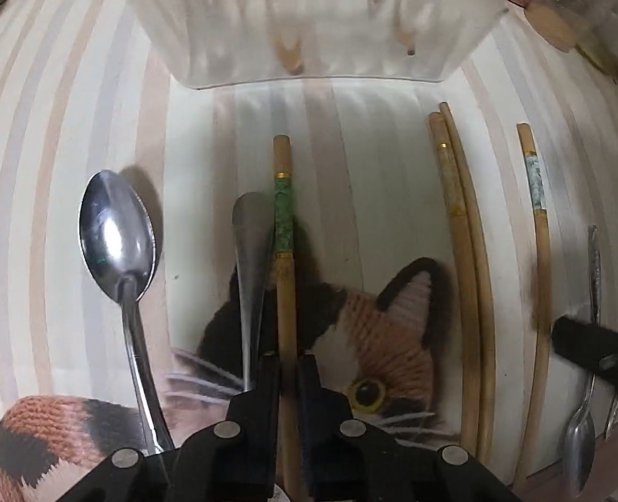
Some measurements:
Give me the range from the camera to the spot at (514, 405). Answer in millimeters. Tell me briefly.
I'd say 130 millimetres.
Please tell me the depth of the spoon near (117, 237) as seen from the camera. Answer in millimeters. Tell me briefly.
Maybe 117 millimetres.
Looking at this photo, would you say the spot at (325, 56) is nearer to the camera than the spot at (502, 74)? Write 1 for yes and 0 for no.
1
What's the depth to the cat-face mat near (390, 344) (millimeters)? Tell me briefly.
About 131 millimetres from the camera.
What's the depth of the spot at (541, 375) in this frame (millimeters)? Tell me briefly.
Roughly 133 millimetres from the viewpoint.
